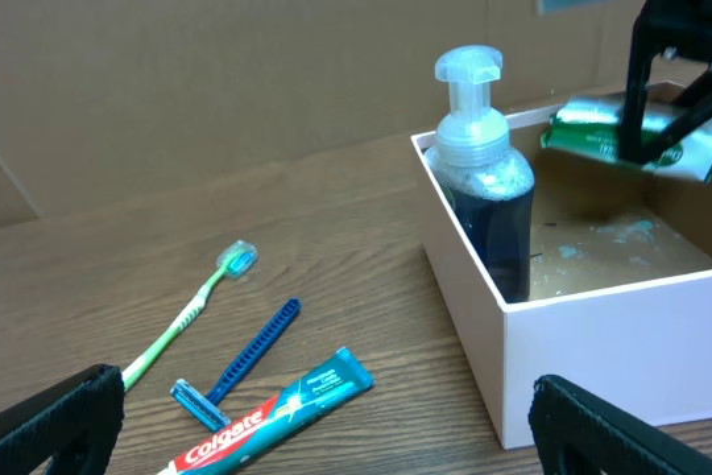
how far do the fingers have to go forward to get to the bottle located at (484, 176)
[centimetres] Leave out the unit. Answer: 16.7
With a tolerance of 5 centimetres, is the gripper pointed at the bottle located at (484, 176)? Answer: No.
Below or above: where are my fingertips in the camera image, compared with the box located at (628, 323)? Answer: Below.
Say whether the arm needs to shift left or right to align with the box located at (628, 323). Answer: right
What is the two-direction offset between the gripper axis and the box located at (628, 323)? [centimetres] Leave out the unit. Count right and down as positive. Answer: 12.5, 3.6
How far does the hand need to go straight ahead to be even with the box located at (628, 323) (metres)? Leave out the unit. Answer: 0.071
